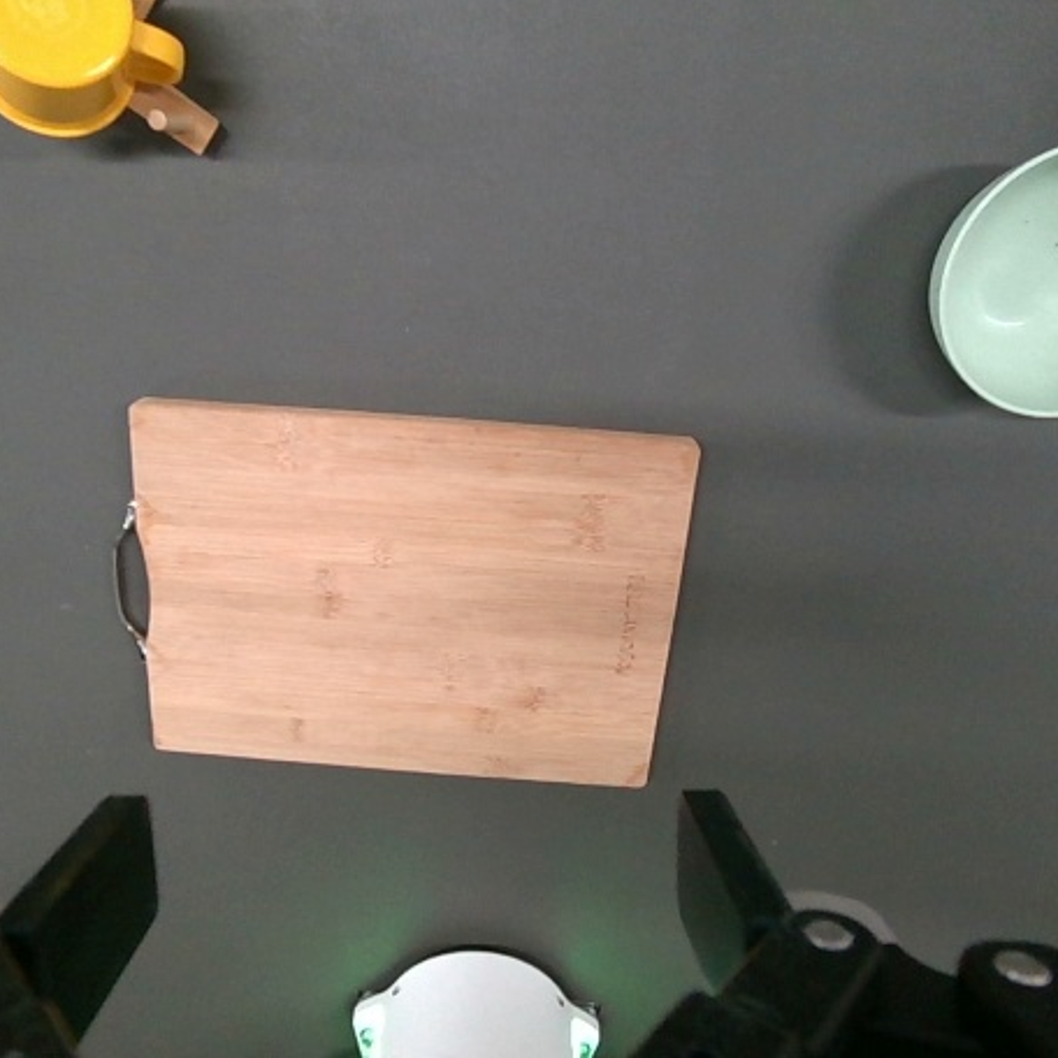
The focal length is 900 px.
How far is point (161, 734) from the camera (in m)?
0.598
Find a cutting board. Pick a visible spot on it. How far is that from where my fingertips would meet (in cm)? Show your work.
Where the fingertips would meet: at (419, 851), depth ≈ 16.4 cm
Cutting board: at (409, 625), depth ≈ 56.1 cm
Ahead = object depth − fingertip depth = 56.1 − 16.4 = 39.7 cm
Right of the fingertips ≈ -3.1 cm
Down from the fingertips ≈ 0.9 cm
Distance = √(ahead² + right² + down²) = √(39.7² + (-3.1)² + 0.9²) = 39.8 cm
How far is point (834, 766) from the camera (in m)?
0.598
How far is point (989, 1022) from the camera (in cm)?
9.1
